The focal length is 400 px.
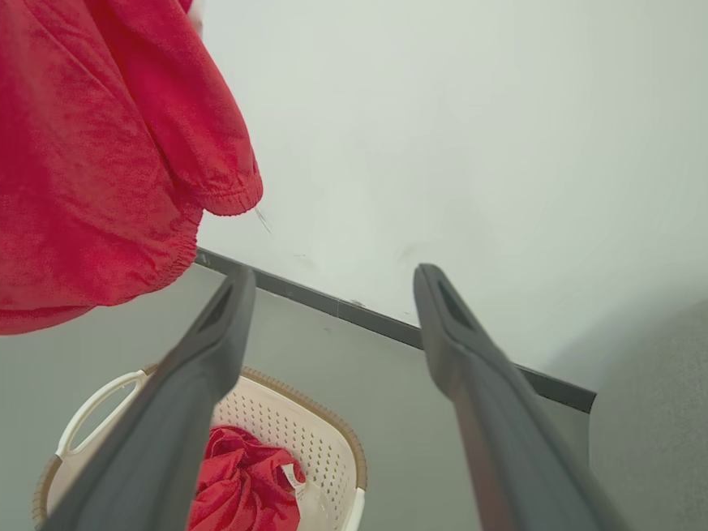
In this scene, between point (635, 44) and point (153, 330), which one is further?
point (153, 330)

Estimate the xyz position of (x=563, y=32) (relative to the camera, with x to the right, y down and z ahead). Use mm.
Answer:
(180, -201, 356)

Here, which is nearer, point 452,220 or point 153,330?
point 452,220

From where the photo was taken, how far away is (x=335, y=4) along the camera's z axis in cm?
41.1

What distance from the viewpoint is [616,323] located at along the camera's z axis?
50.0 centimetres

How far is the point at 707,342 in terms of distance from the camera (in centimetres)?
35.0

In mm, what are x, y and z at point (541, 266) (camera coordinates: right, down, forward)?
(221, 1, 496)

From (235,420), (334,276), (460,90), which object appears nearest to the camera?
(460,90)

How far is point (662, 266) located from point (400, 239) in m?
0.28

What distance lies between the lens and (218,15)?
467 mm

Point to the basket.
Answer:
[329, 436]

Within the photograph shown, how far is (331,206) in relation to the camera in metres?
0.57

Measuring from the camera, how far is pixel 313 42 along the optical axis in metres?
0.44

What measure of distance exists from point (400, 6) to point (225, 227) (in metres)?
0.45

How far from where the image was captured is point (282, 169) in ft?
1.86

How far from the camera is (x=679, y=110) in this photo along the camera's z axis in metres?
0.36

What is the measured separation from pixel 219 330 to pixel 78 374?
66.5 cm

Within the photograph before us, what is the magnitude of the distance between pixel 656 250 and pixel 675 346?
10.5 centimetres
